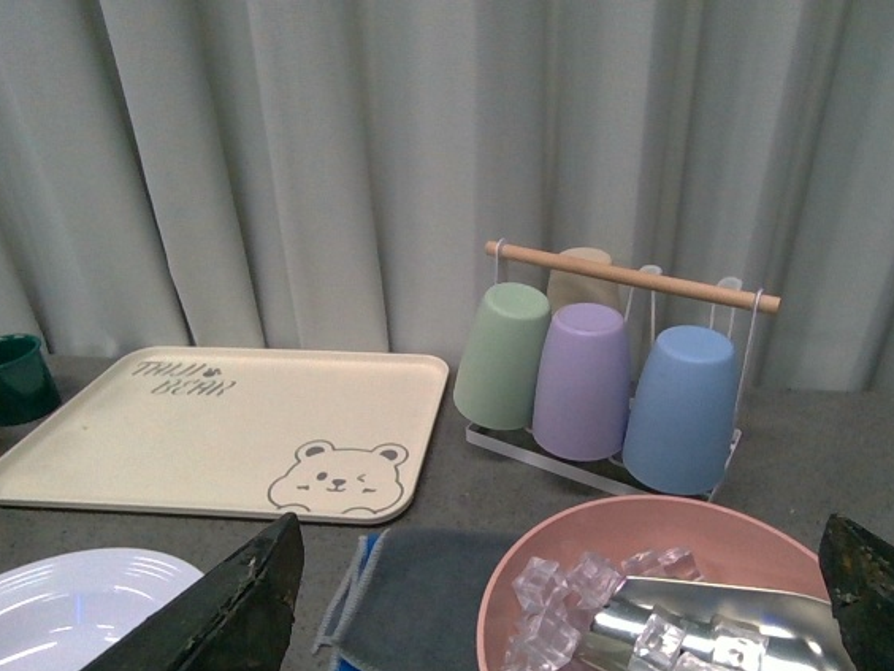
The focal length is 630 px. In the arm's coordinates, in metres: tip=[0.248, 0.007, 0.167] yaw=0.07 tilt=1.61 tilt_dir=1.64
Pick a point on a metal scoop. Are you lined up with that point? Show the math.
Metal scoop: at (737, 603)
Going straight down, the gripper lands: below the picture
Error right in the picture ≈ 0.109 m
Error up in the picture ≈ 0.155 m
Picture right, in the arm's axes = (cos(yaw), sin(yaw)) = (cos(0.07), sin(0.07)) = (0.998, 0.070)
Picture up, in the arm's axes = (-sin(yaw), cos(yaw)) = (-0.070, 0.998)
Move = error right · picture right + error up · picture up = 0.109 · (0.998, 0.070) + 0.155 · (-0.070, 0.998) = (0.098, 0.162) m
Goal = tip + move = (0.248, 0.007) + (0.098, 0.162) = (0.346, 0.169) m
Distance to move = √(0.098² + 0.162²) = 0.189 m
Lined up (within 0.02 m)? 0.189 ≥ 0.02, so no
